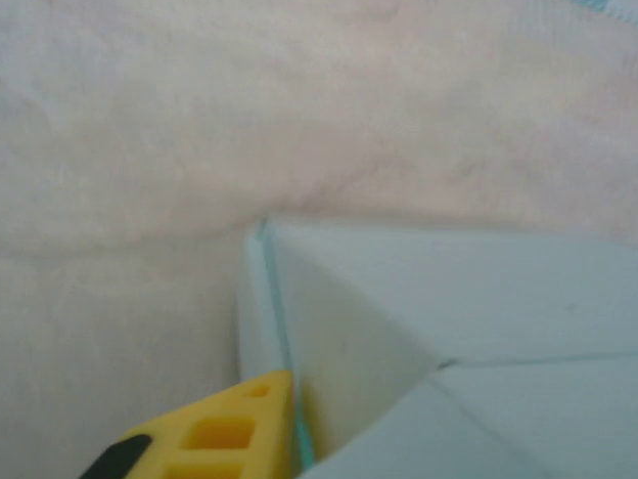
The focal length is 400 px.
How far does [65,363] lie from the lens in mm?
131

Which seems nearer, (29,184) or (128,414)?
(128,414)

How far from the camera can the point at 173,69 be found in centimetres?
20.4

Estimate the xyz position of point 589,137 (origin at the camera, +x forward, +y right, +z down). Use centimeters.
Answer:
(29.4, 19.9, -7.5)

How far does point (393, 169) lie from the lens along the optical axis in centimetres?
21.8

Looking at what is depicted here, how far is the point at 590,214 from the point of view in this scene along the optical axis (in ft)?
0.829

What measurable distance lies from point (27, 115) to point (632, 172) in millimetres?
371

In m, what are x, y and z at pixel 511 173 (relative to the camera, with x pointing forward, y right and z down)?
(0.248, 0.119, -0.041)

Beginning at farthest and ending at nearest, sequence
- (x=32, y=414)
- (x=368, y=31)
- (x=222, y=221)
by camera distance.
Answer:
(x=368, y=31) → (x=222, y=221) → (x=32, y=414)

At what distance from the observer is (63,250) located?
147mm

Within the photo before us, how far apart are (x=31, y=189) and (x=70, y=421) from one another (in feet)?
0.290

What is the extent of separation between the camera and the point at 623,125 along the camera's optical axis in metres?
0.318

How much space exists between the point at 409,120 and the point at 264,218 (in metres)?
0.118

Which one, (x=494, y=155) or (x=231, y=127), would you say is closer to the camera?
(x=231, y=127)

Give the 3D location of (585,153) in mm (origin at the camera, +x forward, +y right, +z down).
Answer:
(283, 188, -61)

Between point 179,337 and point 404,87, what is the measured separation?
201 mm

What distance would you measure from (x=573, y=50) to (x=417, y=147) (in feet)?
0.770

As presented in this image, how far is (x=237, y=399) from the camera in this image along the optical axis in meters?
0.075

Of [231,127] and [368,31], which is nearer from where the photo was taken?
[231,127]

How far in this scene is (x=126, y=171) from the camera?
0.555ft

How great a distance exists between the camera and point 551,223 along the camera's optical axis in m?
0.237

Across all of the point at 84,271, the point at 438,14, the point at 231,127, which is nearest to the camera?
the point at 84,271

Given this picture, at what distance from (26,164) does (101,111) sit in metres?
0.040
